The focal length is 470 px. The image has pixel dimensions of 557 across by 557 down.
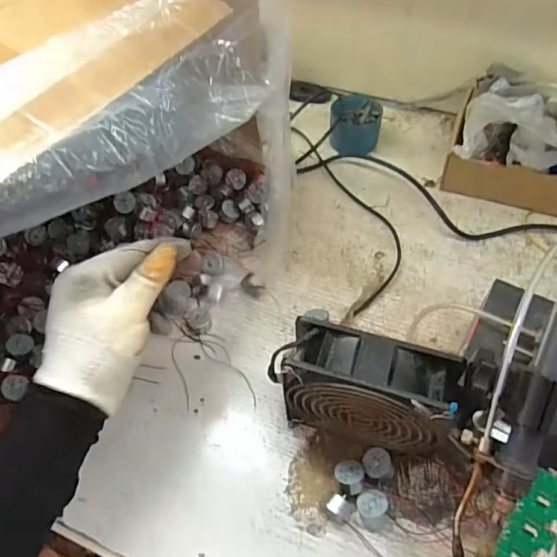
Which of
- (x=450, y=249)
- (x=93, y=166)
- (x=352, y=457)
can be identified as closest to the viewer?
(x=93, y=166)

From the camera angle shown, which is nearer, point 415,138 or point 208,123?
point 208,123

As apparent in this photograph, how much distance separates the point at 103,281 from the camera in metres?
0.325

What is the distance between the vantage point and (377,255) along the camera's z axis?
0.518 m

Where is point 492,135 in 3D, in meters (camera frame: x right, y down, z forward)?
(0.252, -0.168, 0.557)

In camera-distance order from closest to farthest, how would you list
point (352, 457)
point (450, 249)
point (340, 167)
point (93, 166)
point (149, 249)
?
point (93, 166), point (149, 249), point (352, 457), point (450, 249), point (340, 167)

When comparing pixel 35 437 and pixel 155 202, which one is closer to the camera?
pixel 35 437

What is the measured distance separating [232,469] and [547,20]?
561mm

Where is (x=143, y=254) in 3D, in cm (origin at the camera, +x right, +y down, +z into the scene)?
(-9.7, -1.7, 33.9)

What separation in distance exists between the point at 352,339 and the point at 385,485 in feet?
0.452

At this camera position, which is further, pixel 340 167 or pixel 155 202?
pixel 340 167

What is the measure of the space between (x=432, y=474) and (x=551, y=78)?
0.472m

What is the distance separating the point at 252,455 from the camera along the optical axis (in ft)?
1.317

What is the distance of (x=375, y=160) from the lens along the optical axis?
1.968 feet

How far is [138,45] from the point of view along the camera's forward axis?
327 mm

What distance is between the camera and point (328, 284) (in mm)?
500

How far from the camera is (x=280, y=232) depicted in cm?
50.0

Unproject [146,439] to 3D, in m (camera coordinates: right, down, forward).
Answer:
(-0.115, 0.140, 0.412)

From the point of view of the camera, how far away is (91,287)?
0.319 meters

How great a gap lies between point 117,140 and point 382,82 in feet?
1.492

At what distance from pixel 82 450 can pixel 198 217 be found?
0.280 meters

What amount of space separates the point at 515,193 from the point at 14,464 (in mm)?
519

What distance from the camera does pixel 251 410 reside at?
16.68 inches
